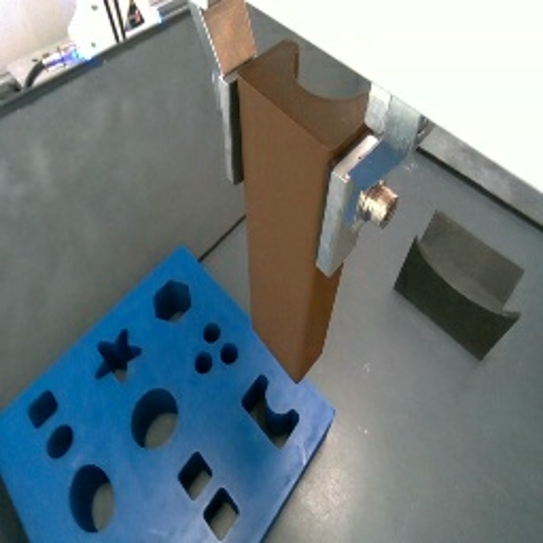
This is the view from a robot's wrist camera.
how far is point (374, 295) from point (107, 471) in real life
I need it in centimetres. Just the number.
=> 33.6
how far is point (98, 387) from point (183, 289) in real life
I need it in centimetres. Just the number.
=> 11.6
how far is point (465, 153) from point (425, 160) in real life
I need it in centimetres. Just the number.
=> 6.0
